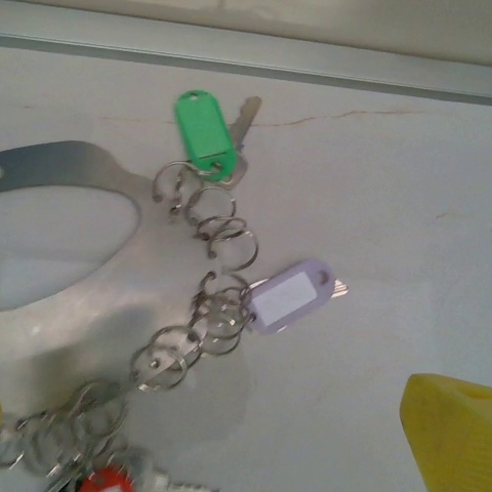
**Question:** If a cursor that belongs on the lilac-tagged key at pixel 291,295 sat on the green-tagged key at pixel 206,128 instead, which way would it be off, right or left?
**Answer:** left

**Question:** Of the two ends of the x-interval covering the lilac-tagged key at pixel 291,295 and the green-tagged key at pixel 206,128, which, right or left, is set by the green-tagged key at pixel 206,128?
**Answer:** left

